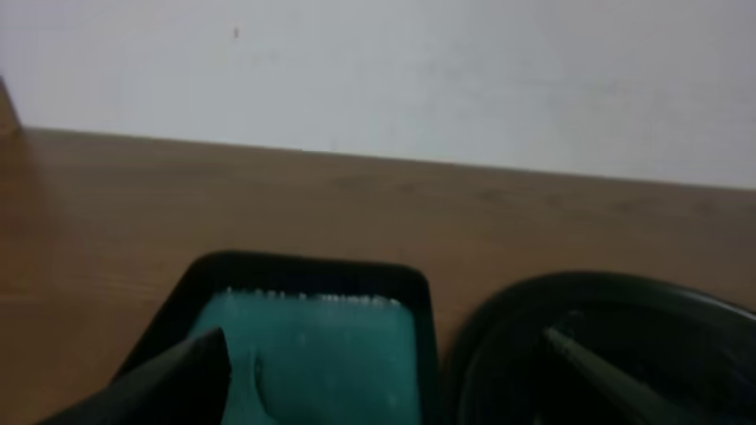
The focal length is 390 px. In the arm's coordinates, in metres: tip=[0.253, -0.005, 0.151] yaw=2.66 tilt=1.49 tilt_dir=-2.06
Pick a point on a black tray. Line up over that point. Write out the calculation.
Black tray: pixel (238, 270)
Spot straight below the gripper: below the picture
Gap right in the picture ≈ -0.102 m
Gap up in the picture ≈ 0.180 m
Picture right, in the arm's axes = (cos(yaw), sin(yaw)) = (cos(2.66), sin(2.66)) = (-0.886, 0.463)
Picture up, in the arm's axes = (-sin(yaw), cos(yaw)) = (-0.463, -0.886)
Move = gap right × picture right + gap up × picture up = -0.102 × (-0.886, 0.463) + 0.180 × (-0.463, -0.886) = (0.007, -0.207) m
Target = tip + move = (0.253, -0.005) + (0.007, -0.207) = (0.260, -0.212) m
Length of the move = √(0.007² + (-0.207)²) = 0.207 m
Already lined up (within 0.02 m)? 0.207 ≥ 0.02, so no
